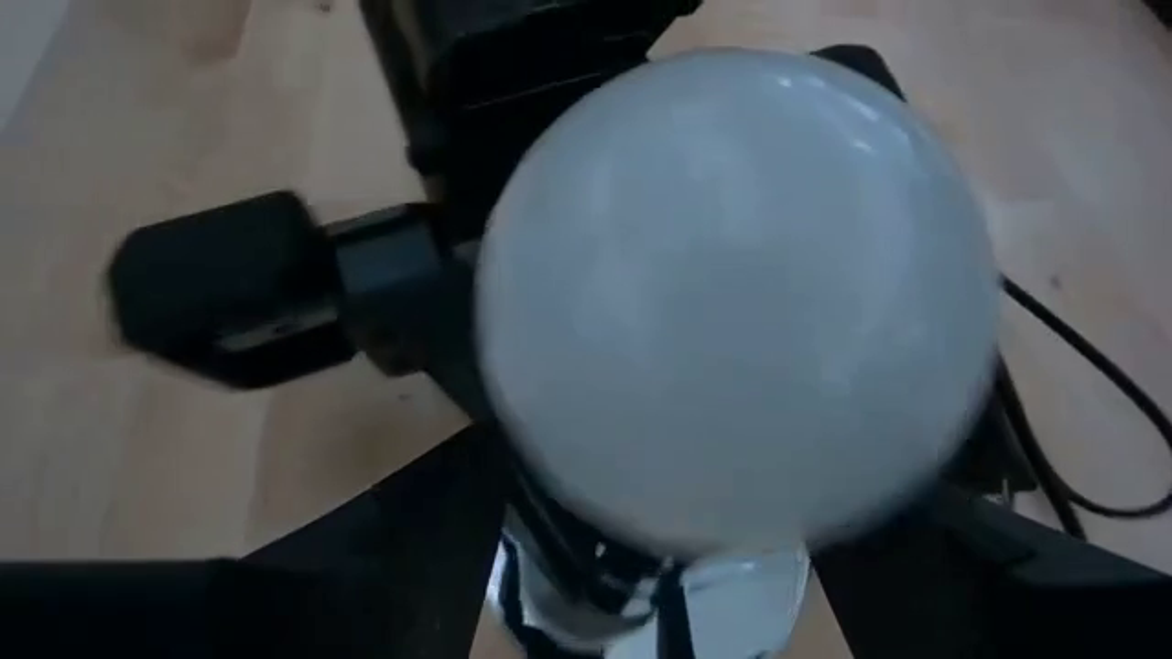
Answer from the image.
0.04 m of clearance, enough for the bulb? Nope
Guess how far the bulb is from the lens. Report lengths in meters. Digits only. 0.063
